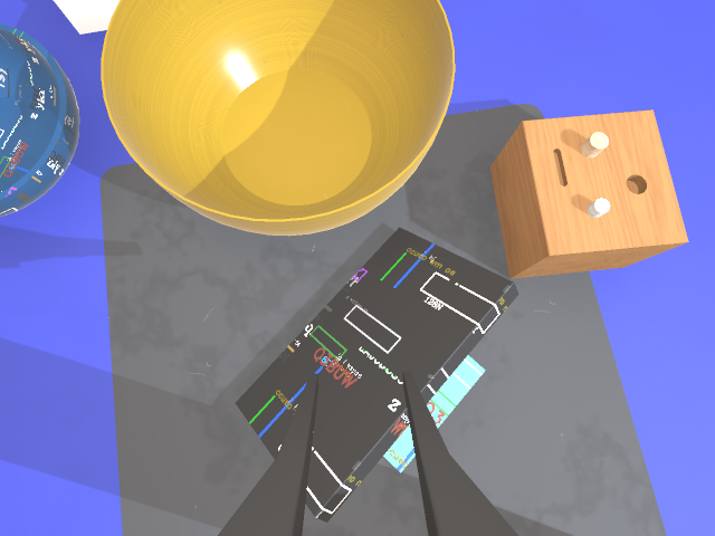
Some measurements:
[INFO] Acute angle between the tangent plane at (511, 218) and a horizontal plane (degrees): 90
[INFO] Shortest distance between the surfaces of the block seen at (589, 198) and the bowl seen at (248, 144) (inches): 1.8
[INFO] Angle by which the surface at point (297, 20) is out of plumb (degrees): 38
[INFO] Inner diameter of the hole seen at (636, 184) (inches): 0.4
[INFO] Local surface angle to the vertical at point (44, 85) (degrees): 44
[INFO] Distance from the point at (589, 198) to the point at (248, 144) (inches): 8.4
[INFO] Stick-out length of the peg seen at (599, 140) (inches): 0.4
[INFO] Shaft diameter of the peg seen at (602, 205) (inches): 0.3
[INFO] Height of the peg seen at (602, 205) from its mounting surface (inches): 0.3
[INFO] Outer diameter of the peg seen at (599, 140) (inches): 0.4
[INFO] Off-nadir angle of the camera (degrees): 13
